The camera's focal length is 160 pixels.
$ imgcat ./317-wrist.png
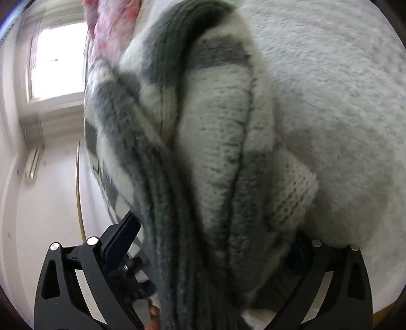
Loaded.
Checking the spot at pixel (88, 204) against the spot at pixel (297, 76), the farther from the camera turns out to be the spot at pixel (88, 204).
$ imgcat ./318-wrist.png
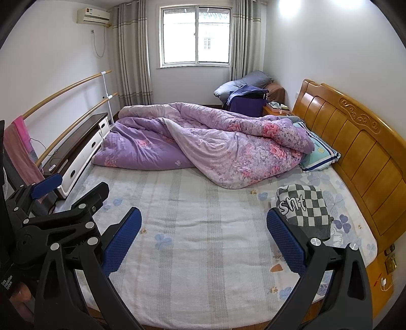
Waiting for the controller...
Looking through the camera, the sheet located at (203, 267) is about 56.1 centimetres away.
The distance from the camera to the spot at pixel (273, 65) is 227.4 centimetres.
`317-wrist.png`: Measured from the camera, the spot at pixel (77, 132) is 252.3 centimetres away.
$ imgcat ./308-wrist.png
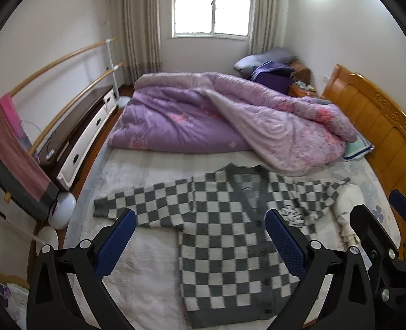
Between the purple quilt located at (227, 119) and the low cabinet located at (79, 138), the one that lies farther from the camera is the low cabinet.
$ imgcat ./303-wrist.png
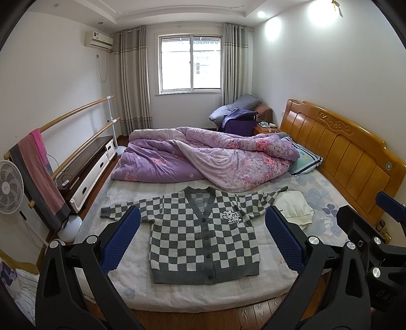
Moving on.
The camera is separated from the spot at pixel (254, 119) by 252.3 centimetres.
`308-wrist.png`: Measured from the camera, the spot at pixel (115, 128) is 93.4 centimetres away.
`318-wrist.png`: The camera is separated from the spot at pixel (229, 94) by 234.3 centimetres.
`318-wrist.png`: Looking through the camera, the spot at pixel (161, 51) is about 245.1 centimetres away.
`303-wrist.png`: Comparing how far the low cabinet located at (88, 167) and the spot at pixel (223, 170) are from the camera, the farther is the low cabinet located at (88, 167).
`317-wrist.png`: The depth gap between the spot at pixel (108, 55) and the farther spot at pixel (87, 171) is 185.8 centimetres.
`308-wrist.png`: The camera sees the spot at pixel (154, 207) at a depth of 62.0 centimetres.
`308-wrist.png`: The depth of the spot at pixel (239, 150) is 86.2 centimetres.
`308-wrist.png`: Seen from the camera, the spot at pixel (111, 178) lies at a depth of 69.8 centimetres.
